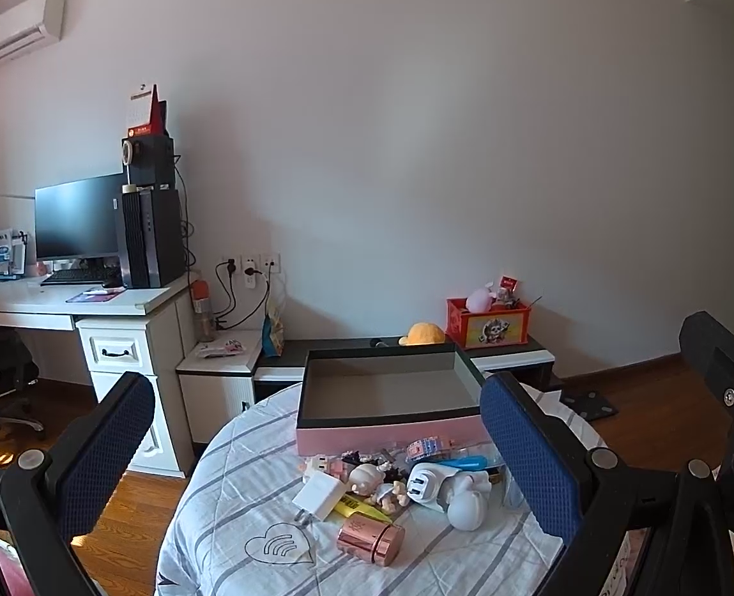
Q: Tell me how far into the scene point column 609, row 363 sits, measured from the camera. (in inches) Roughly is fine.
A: 76 in or so.
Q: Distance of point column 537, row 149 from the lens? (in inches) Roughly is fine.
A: That's 64 in.
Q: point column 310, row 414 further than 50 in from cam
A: no
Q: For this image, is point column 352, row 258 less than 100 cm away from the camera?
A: no
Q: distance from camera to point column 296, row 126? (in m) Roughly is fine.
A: Looks like 1.52 m.
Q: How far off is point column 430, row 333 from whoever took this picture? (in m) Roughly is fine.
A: Around 1.49 m.
